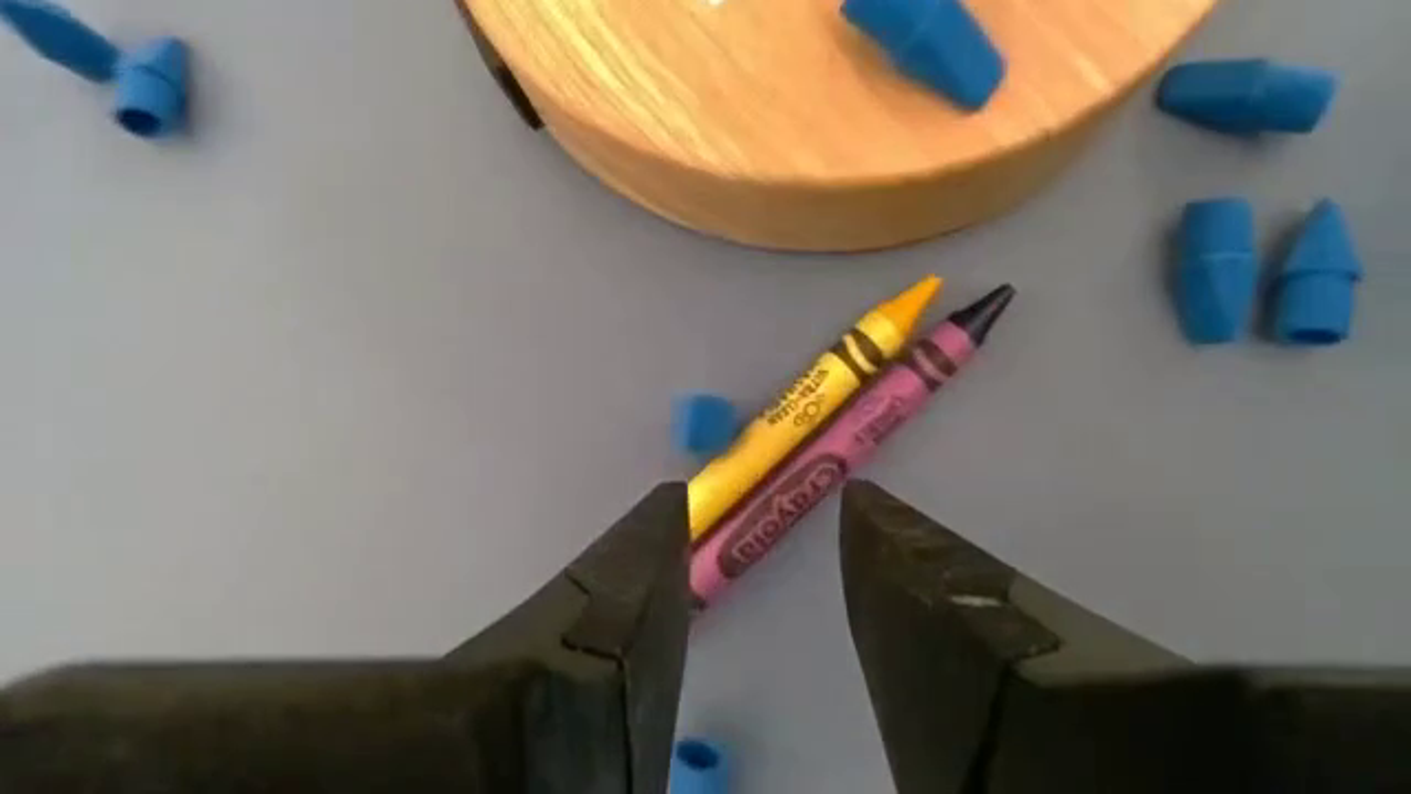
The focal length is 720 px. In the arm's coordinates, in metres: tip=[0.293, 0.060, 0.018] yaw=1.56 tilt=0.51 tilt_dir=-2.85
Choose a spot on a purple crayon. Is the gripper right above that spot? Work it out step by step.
Purple crayon: at (849, 451)
Where the gripper would land: (781, 512)
Error right in the picture ≈ 0.012 m
Error up in the picture ≈ 0.011 m
Picture right, in the arm's axes = (cos(yaw), sin(yaw)) = (cos(1.56), sin(1.56)) = (0.011, 1.000)
Picture up, in the arm's axes = (-sin(yaw), cos(yaw)) = (-1.000, 0.011)
Move = error right * picture right + error up * picture up = 0.012 * (0.011, 1.000) + 0.011 * (-1.000, 0.011) = (-0.011, 0.012) m
Goal = tip + move = (0.293, 0.060) + (-0.011, 0.012) = (0.282, 0.072) m
Distance to move = sqrt((-0.011)^2 + 0.012^2) = 0.016 m
Lined up (within 0.02 m)? 0.016 < 0.02, so yes
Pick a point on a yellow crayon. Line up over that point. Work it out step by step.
Yellow crayon: at (821, 398)
Where the gripper would land: (781, 512)
Error right in the picture ≈ 0.007 m
Error up in the picture ≈ 0.021 m
Picture right, in the arm's axes = (cos(yaw), sin(yaw)) = (cos(1.56), sin(1.56)) = (0.011, 1.000)
Picture up, in the arm's axes = (-sin(yaw), cos(yaw)) = (-1.000, 0.011)
Move = error right * picture right + error up * picture up = 0.007 * (0.011, 1.000) + 0.021 * (-1.000, 0.011) = (-0.021, 0.007) m
Goal = tip + move = (0.293, 0.060) + (-0.021, 0.007) = (0.272, 0.067) m
Distance to move = sqrt((-0.021)^2 + 0.007^2) = 0.022 m
Lined up before the move (within 0.02 m)? 0.022 >= 0.02, so no
